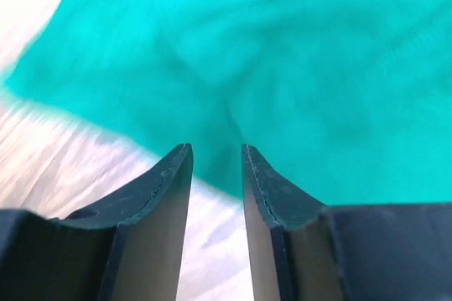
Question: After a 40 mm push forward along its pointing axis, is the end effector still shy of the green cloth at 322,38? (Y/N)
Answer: Y

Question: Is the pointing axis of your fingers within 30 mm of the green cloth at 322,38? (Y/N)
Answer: N

